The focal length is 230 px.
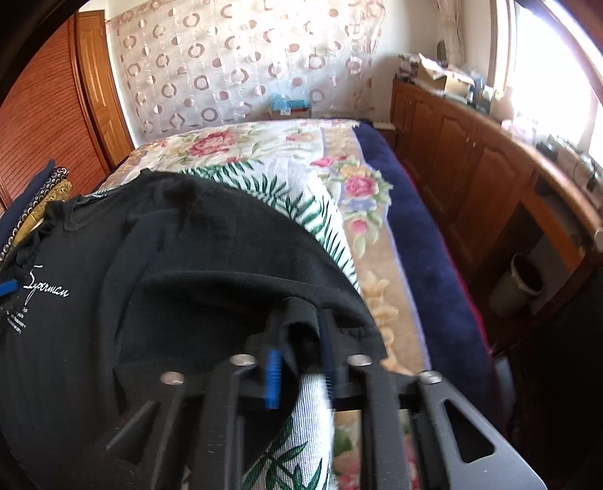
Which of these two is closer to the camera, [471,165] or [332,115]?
[471,165]

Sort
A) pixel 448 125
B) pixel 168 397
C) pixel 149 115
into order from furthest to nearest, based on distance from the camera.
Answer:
pixel 149 115, pixel 448 125, pixel 168 397

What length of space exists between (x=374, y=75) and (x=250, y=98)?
1032 mm

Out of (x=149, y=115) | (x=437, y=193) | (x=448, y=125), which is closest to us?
(x=448, y=125)

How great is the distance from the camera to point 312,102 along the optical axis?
1591 millimetres

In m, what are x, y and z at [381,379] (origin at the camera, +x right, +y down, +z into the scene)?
(0.026, 0.040, 0.065)

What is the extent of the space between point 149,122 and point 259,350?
2.354 meters

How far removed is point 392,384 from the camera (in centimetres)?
6.2

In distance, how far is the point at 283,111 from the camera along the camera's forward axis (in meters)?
1.479

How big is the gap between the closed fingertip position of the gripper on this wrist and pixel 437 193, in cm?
145.5

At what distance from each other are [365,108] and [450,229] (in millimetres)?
1242

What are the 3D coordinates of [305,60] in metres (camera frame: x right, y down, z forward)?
(0.028, -1.507, 1.314)

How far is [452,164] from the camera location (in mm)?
1037

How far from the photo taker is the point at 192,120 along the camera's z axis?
1608mm

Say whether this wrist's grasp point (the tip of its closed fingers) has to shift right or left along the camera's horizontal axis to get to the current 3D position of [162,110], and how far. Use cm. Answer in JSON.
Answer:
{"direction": "left", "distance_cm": 121.8}

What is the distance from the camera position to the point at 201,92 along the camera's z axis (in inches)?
56.03

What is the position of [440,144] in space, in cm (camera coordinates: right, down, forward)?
(84.1, -68.1, 110.4)

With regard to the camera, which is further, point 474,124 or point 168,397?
point 474,124

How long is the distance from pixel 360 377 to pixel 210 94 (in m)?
2.086

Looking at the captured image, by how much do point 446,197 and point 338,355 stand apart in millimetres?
1416

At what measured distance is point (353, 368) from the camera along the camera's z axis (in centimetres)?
7.3

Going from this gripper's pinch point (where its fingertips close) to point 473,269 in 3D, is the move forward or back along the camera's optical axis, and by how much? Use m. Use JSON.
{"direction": "forward", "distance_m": 0.829}

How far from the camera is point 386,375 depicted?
0.067m

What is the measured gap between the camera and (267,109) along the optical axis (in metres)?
1.625

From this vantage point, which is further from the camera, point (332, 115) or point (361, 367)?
point (332, 115)

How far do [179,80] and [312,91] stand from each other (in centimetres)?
111.5

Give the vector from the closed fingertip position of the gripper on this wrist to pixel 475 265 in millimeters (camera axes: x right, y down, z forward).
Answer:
(889, 9, 821)
